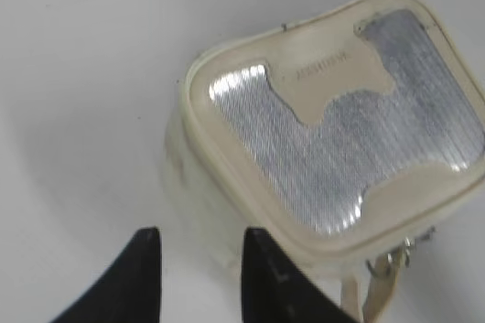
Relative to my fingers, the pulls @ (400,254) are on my right.
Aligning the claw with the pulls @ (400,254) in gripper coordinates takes 0.16 meters to the right and 0.14 meters down.
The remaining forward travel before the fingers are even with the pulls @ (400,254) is 0.20 meters.
